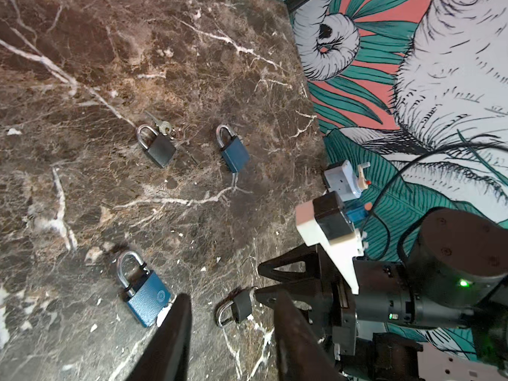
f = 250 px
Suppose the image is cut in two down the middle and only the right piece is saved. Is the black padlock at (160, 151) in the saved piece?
No.

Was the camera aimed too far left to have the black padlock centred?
No.

